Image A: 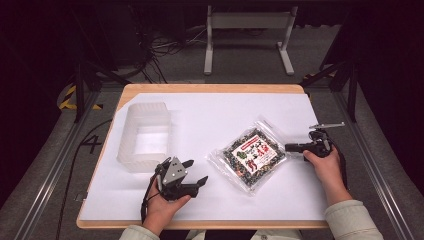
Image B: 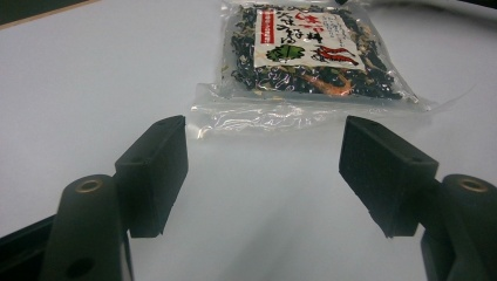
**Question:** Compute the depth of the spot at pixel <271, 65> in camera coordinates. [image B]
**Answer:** 0.226 m

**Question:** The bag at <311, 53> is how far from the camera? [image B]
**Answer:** 0.236 m

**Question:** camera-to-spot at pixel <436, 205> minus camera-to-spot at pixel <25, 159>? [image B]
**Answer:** -0.108 m

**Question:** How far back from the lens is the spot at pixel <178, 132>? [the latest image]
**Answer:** 0.093 m

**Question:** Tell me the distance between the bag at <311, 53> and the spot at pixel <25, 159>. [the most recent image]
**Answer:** 0.241 m

